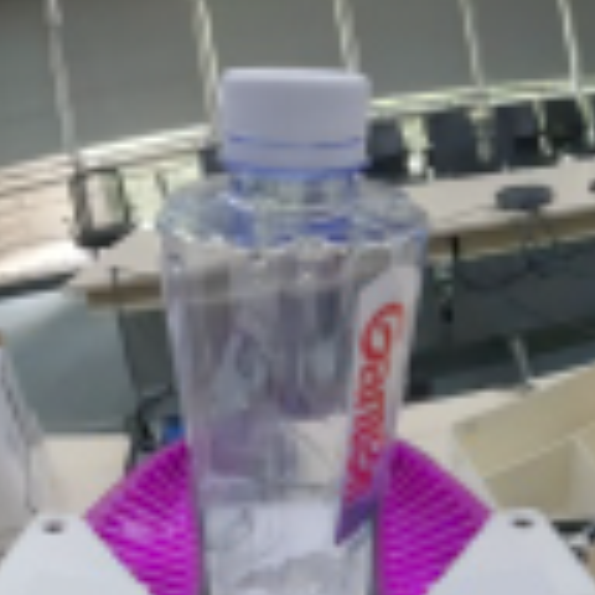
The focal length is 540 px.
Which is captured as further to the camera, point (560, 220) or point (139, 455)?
point (560, 220)

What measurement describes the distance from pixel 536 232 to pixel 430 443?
3.987 feet

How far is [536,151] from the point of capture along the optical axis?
4.916m

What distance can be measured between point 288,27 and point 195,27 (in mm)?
869

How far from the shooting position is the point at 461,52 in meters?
4.889

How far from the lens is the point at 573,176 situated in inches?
80.79

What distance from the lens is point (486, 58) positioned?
194.74 inches

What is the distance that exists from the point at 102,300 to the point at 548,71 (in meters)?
5.359

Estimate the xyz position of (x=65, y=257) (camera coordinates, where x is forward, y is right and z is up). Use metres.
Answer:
(4.767, -2.185, 0.334)

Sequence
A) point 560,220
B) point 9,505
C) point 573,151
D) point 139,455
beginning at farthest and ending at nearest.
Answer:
point 573,151, point 560,220, point 139,455, point 9,505

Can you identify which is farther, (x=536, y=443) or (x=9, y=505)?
(x=536, y=443)

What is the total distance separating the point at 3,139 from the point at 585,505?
5272 millimetres

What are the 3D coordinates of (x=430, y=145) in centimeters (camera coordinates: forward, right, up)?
(465.7, 121.3, 134.8)

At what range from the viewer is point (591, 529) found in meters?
0.348

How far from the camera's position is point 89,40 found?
4.283 m

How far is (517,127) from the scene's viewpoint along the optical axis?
4.859 meters

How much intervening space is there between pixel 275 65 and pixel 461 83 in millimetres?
1906

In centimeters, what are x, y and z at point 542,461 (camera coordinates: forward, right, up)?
(42.6, 21.3, -15.0)

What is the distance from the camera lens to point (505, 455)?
478 mm

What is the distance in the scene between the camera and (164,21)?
4354 millimetres

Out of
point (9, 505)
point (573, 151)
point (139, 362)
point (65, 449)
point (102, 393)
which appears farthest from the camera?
point (573, 151)

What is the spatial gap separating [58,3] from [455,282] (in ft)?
14.247
